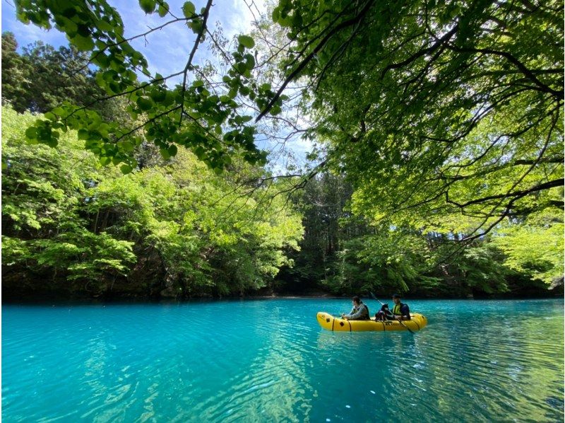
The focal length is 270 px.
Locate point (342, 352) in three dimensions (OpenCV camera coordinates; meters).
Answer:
(1.61, 3.75, 7.09)

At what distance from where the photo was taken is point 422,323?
33.0ft

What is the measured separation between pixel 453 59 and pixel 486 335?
9.90 metres

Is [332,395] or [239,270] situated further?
[239,270]

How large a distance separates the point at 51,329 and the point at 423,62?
12.1m

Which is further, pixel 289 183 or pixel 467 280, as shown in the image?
pixel 467 280

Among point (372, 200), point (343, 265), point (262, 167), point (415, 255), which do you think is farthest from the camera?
point (343, 265)

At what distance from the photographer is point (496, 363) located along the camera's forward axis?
6098mm

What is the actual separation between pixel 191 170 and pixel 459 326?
1571 cm

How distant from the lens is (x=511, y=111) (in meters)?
4.51

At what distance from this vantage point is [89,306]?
13.4 meters

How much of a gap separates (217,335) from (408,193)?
711cm

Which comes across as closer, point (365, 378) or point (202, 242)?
point (365, 378)

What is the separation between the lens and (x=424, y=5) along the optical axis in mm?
2830

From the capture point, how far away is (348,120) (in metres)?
3.84

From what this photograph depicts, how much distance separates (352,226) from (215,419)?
1080 inches

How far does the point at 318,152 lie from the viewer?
4.72 m

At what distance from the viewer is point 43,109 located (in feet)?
65.9

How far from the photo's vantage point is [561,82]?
11.8ft

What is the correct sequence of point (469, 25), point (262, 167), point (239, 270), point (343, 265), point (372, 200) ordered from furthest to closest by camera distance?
point (343, 265) → point (239, 270) → point (372, 200) → point (262, 167) → point (469, 25)

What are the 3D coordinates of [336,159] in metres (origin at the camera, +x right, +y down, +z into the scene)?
(0.87, -0.83, 4.27)

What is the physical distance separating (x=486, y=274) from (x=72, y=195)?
107 ft

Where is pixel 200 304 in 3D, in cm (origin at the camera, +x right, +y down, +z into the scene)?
(-493, 562, 1614)
